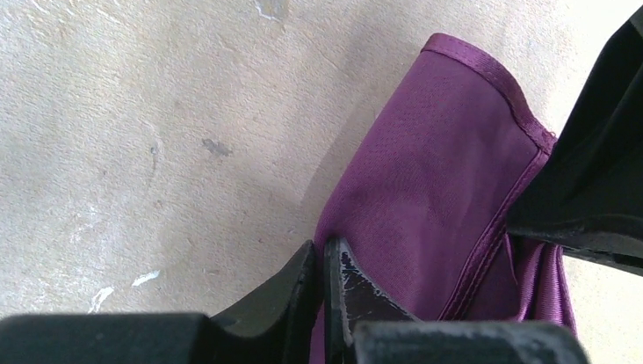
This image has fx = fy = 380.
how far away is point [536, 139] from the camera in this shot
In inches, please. 6.3 inches
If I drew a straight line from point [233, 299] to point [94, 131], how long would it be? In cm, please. 7.7 centimeters
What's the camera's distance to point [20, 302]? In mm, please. 131 millimeters
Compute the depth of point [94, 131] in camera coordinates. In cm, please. 13.2 centimeters
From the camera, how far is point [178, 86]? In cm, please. 13.6 centimeters
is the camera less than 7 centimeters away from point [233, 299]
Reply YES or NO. NO
